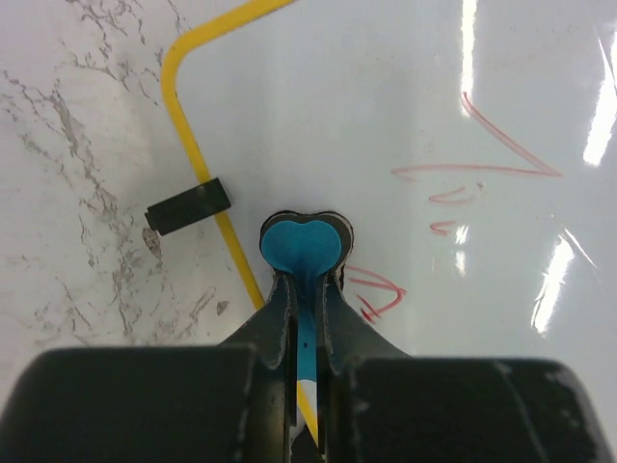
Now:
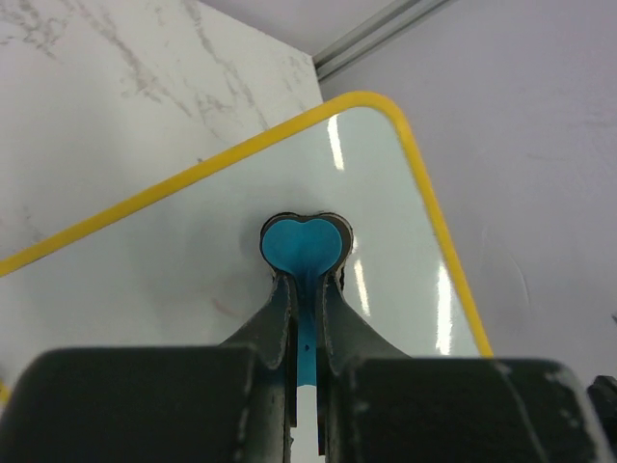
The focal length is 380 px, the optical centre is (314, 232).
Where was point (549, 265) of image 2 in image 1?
out of view
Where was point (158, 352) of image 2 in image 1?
on the gripper
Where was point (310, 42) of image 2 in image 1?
out of view
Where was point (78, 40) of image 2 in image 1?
out of view
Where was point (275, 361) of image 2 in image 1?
on the gripper
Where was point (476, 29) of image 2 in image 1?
out of view
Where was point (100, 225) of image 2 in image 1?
moved
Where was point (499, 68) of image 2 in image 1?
out of view
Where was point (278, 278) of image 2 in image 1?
on the gripper
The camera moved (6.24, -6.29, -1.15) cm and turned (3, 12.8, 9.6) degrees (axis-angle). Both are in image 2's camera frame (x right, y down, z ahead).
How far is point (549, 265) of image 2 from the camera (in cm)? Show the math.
Match in image 1: out of view, so can't triangulate
Depth ~ 42.0 cm
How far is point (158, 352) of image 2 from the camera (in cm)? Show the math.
Match in image 1: it moves with the camera, so can't triangulate
Depth ~ 3.6 cm
